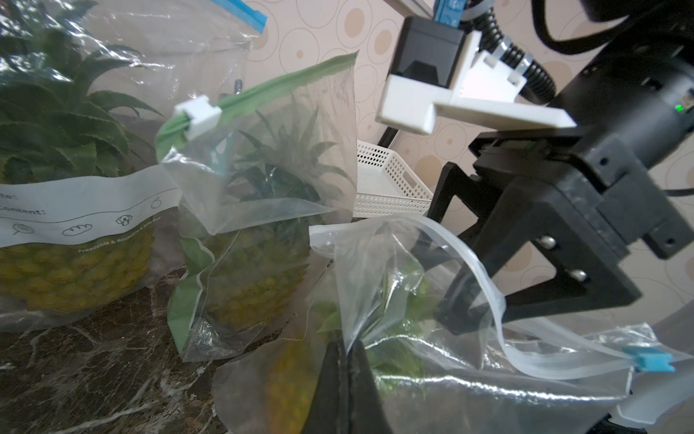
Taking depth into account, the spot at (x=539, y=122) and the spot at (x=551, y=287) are seventy-four millimetres apart.
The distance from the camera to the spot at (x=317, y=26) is five hundred seventy-eight millimetres.
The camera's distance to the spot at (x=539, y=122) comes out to one hundred fifteen millimetres.
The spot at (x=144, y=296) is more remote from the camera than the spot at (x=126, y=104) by one hundred twenty-five millimetres.
